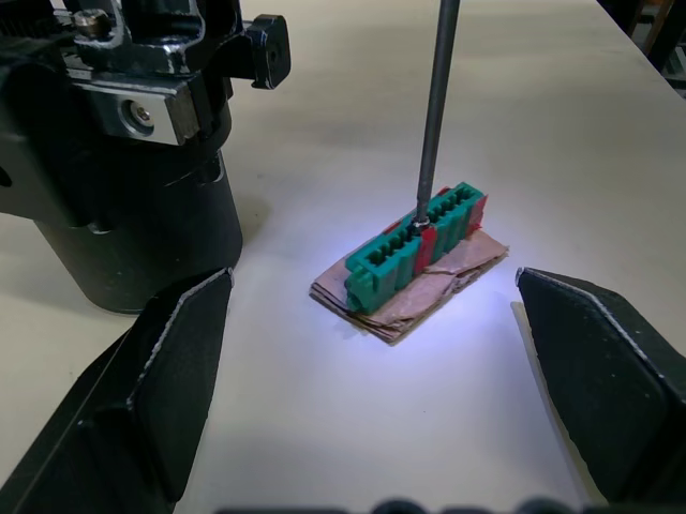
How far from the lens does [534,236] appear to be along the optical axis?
0.12 metres

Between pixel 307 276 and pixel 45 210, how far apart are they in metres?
0.06

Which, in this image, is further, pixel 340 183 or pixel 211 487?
pixel 340 183

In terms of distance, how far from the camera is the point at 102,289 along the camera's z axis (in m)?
0.10

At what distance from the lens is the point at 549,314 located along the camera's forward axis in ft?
0.28

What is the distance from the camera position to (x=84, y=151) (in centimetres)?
6.9

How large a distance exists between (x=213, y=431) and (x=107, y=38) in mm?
74

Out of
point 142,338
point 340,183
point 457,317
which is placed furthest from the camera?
point 340,183

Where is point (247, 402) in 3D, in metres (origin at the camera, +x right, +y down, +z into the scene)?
(-0.021, 0.031, 0.090)

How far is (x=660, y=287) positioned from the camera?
0.344 ft

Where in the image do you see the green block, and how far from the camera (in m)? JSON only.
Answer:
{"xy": [421, 245], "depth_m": 0.101}

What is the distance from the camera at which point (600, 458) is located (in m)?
0.07

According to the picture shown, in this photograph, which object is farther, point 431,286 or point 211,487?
point 431,286

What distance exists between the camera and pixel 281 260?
0.391ft

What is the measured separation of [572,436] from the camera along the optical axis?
0.255 feet

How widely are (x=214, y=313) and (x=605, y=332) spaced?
7.5 centimetres

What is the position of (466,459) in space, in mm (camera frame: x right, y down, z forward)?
(24, 39, 80)

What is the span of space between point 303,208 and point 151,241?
5.3 cm
